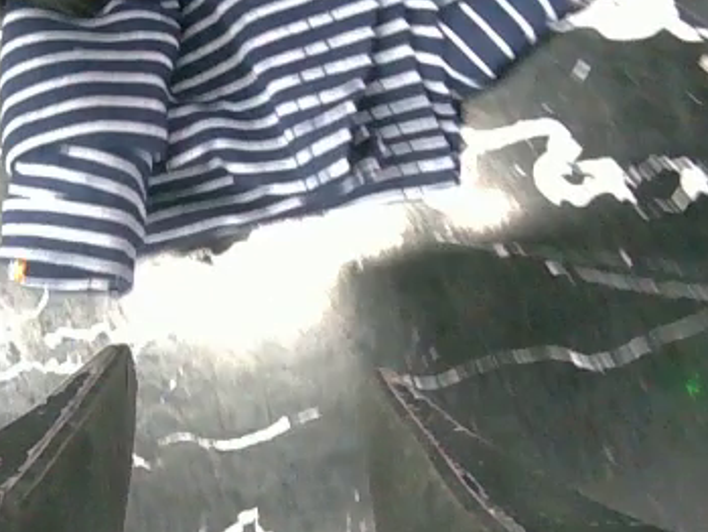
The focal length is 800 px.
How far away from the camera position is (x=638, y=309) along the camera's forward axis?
215 mm

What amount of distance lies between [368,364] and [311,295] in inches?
1.01

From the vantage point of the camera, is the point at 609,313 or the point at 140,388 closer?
the point at 609,313

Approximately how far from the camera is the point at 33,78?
0.646ft

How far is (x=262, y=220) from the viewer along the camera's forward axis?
9.07 inches

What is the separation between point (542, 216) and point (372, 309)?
0.052m

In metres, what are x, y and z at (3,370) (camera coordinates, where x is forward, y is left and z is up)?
(0.257, 0.119, -0.036)

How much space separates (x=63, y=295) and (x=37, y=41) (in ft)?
0.283

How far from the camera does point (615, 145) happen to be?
0.212m

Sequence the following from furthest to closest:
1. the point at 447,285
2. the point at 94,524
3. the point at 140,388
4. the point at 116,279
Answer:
the point at 140,388 → the point at 447,285 → the point at 116,279 → the point at 94,524

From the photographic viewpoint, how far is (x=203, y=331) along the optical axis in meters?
0.240

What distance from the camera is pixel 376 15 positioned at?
0.195m

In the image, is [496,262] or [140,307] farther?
[140,307]

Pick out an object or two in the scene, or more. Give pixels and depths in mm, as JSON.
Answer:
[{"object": "underwear", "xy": [262, 31], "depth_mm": 202}]

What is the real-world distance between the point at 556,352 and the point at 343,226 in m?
0.067

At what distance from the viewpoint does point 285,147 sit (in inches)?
8.40

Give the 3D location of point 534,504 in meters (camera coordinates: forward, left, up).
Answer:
(0.085, -0.018, -0.025)

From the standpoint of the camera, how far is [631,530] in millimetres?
77
